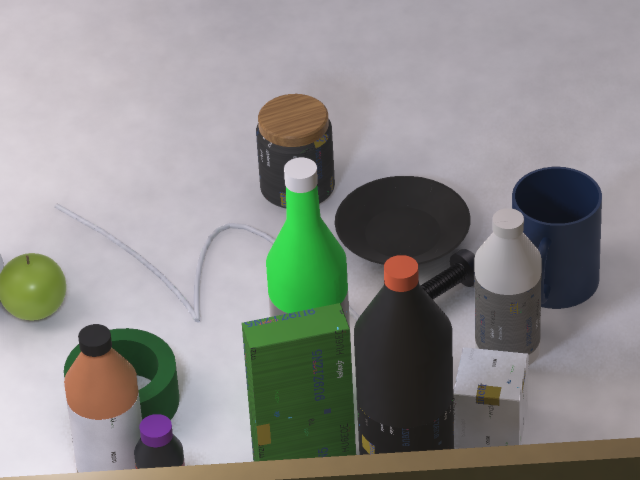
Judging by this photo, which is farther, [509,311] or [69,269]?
[69,269]

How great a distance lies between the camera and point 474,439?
2676mm

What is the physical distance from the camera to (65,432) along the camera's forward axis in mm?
2726

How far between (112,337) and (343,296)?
0.264 m

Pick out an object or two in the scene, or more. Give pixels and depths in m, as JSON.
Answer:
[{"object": "bottle", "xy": [158, 444], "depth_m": 2.569}, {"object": "plate", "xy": [402, 219], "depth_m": 2.931}]

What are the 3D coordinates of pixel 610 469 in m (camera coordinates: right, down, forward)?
(0.218, 0.172, 2.088)

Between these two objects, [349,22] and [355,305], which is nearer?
[355,305]

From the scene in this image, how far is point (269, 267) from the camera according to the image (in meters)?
2.610

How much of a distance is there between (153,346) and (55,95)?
0.479 meters

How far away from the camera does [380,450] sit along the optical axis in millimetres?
2525

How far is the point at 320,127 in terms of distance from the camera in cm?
289.6

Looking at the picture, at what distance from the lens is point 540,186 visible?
9.275 feet

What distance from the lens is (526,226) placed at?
109.00 inches

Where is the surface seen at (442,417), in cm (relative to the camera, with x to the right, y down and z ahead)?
(11.0, 16.0, 250.8)

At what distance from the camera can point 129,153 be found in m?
3.037

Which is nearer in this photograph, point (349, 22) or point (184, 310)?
point (184, 310)

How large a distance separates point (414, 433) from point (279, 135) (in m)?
0.496

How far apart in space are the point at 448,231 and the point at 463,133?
0.171 meters
